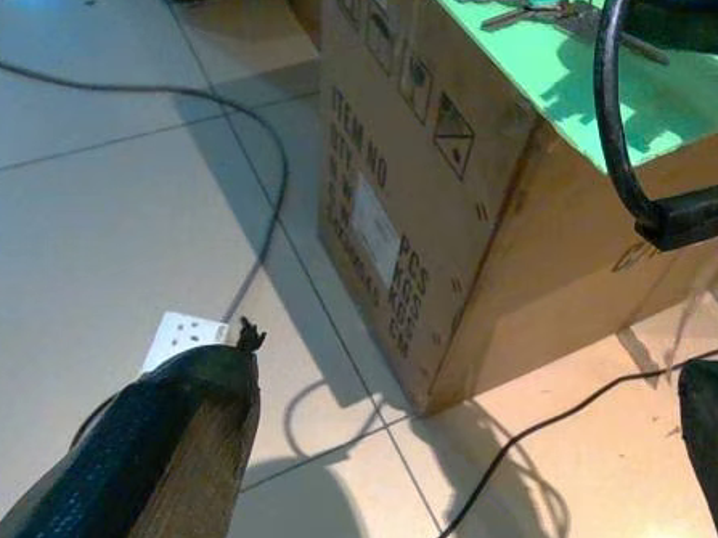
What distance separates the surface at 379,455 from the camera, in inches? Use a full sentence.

Seen from the camera, the surface at 379,455 lies at a depth of 28.8 in.

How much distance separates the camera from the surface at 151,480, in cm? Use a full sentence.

Measured from the camera, the surface at 151,480 is 6.6 cm away.

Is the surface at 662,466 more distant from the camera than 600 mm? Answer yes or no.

yes

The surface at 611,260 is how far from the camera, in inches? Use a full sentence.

From the viewpoint of this photo, the surface at 611,260 is 23.8 in away.

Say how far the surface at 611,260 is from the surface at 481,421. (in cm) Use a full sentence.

The 3D distance between the surface at 611,260 and the surface at 481,421 comes to 26.7 cm.

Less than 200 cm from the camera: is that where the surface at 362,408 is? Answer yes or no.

yes

